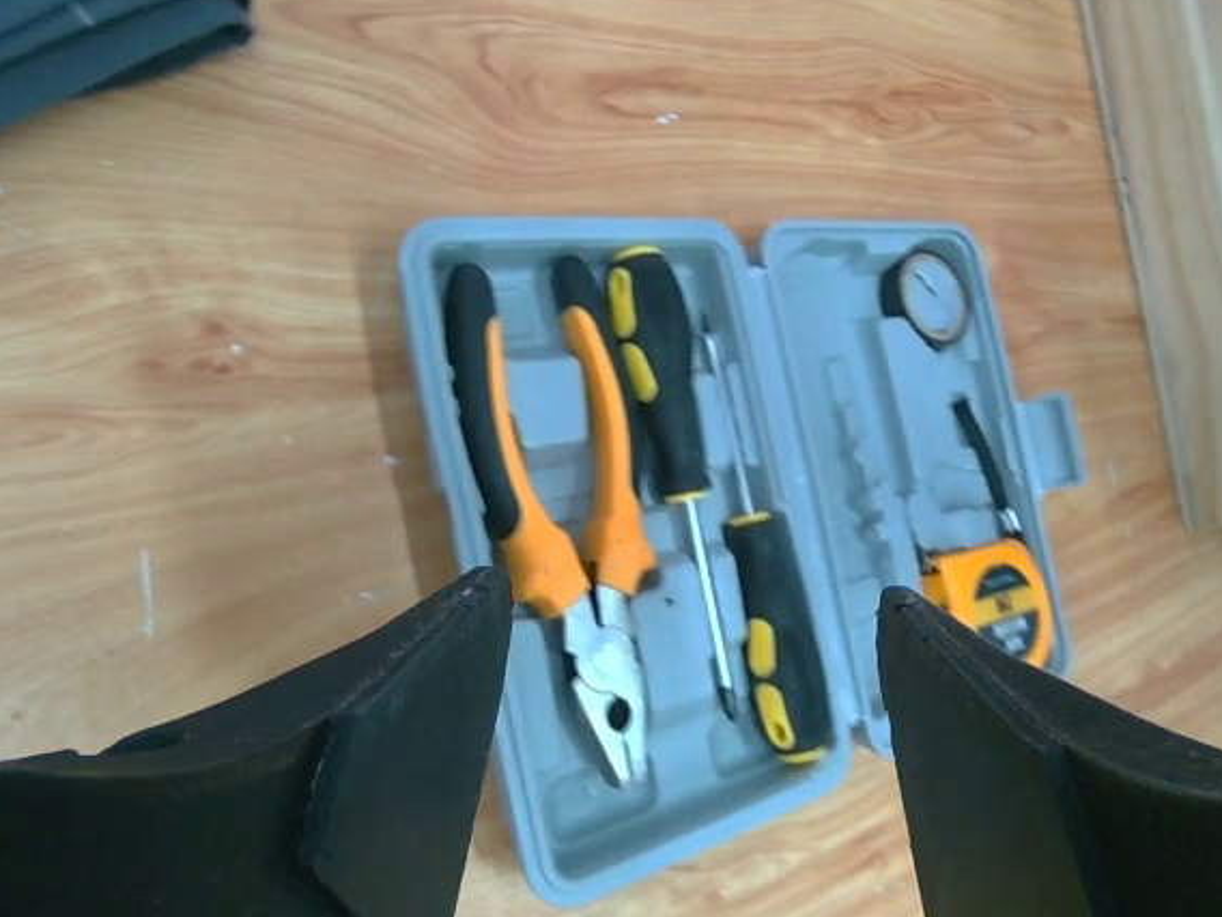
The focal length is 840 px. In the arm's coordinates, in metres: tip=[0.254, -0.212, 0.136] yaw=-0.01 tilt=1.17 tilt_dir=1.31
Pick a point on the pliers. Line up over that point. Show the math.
Pliers: pixel (549, 577)
Going straight down, the gripper lands at: (483, 632)
Offset right in the picture: about 0.011 m
Offset up in the picture: about 0.015 m
Picture right, in the arm's axes = (cos(yaw), sin(yaw)) = (cos(-0.01), sin(-0.01)) = (1.000, -0.010)
Picture up, in the arm's axes = (-sin(yaw), cos(yaw)) = (0.010, 1.000)
Move = offset right * picture right + offset up * picture up = 0.011 * (1.000, -0.010) + 0.015 * (0.010, 1.000) = (0.011, 0.015) m
New position = tip + move = (0.254, -0.212) + (0.011, 0.015) = (0.265, -0.197) m
Distance to move = sqrt(0.011^2 + 0.015^2) = 0.019 m
Lined up already (within 0.02 m)? 0.019 < 0.02, so yes
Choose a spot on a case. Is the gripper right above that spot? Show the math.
Case: pixel (850, 444)
Going straight down, the gripper lands at: (483, 632)
Offset right in the picture: about 0.134 m
Offset up in the picture: about 0.079 m
Picture right, in the arm's axes = (cos(yaw), sin(yaw)) = (cos(-0.01), sin(-0.01)) = (1.000, -0.010)
Picture up, in the arm's axes = (-sin(yaw), cos(yaw)) = (0.010, 1.000)
Move = offset right * picture right + offset up * picture up = 0.134 * (1.000, -0.010) + 0.079 * (0.010, 1.000) = (0.135, 0.078) m
New position = tip + move = (0.254, -0.212) + (0.135, 0.078) = (0.389, -0.134) m
Distance to move = sqrt(0.135^2 + 0.078^2) = 0.156 m
Lined up (within 0.02 m)? 0.156 >= 0.02, so no
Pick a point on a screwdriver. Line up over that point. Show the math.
Screwdriver: pixel (784, 670)
Going straight down, the gripper lands at: (483, 632)
Offset right in the picture: about 0.094 m
Offset up in the picture: about -0.008 m
Picture right, in the arm's axes = (cos(yaw), sin(yaw)) = (cos(-0.01), sin(-0.01)) = (1.000, -0.010)
Picture up, in the arm's axes = (-sin(yaw), cos(yaw)) = (0.010, 1.000)
Move = offset right * picture right + offset up * picture up = 0.094 * (1.000, -0.010) + (-0.008) * (0.010, 1.000) = (0.094, -0.009) m
New position = tip + move = (0.254, -0.212) + (0.094, -0.009) = (0.348, -0.221) m
Distance to move = sqrt(0.094^2 + (-0.009)^2) = 0.094 m
Lined up already (within 0.02 m)? 0.094 >= 0.02, so no
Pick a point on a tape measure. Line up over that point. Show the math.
Tape measure: pixel (990, 584)
Going straight down, the gripper lands at: (483, 632)
Offset right in the picture: about 0.196 m
Offset up in the picture: about 0.029 m
Picture right, in the arm's axes = (cos(yaw), sin(yaw)) = (cos(-0.01), sin(-0.01)) = (1.000, -0.010)
Picture up, in the arm's axes = (-sin(yaw), cos(yaw)) = (0.010, 1.000)
Move = offset right * picture right + offset up * picture up = 0.196 * (1.000, -0.010) + 0.029 * (0.010, 1.000) = (0.196, 0.027) m
New position = tip + move = (0.254, -0.212) + (0.196, 0.027) = (0.450, -0.185) m
Distance to move = sqrt(0.196^2 + 0.027^2) = 0.198 m
Lined up already (within 0.02 m)? 0.198 >= 0.02, so no
